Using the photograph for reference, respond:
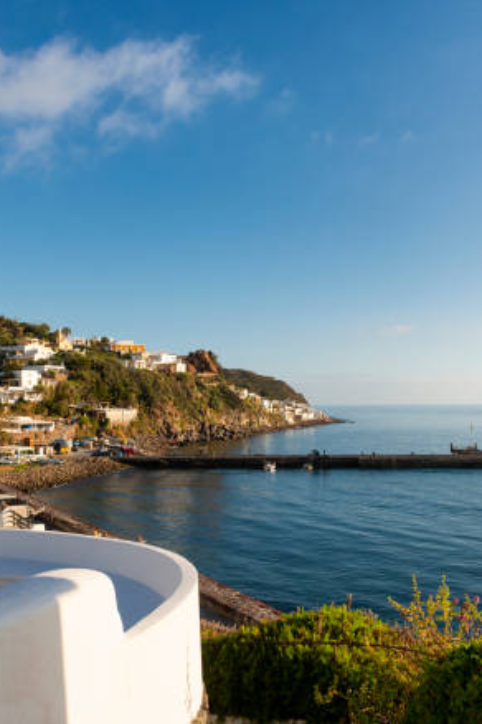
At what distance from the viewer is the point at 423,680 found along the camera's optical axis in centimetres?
626

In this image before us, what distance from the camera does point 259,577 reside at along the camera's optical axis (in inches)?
918

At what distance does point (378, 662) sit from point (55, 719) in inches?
212

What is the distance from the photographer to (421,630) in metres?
7.67

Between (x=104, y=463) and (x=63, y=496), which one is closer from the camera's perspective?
(x=63, y=496)

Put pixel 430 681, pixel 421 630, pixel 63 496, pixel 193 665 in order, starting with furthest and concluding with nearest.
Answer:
pixel 63 496
pixel 421 630
pixel 430 681
pixel 193 665

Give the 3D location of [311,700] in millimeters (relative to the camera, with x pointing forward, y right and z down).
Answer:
(7204, 992, 4792)

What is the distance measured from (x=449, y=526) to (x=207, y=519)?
1541cm

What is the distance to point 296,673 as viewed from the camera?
7353 millimetres

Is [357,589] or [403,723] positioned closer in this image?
[403,723]

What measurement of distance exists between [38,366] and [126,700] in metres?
77.7

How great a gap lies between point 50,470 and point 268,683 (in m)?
45.6

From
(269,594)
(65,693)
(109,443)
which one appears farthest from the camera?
(109,443)

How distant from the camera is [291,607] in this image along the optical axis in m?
19.6

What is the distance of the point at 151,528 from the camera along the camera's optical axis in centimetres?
3290

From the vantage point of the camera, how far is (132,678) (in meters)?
3.88

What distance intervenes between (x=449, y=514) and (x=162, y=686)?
36573mm

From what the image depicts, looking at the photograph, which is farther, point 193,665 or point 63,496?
point 63,496

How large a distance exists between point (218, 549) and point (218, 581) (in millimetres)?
5408

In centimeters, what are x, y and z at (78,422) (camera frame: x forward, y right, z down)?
(6906, -2158, 826)

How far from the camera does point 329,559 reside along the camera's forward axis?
1023 inches

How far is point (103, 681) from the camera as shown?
11.4 ft

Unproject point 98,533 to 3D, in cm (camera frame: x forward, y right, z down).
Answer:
(2535, -707, 854)
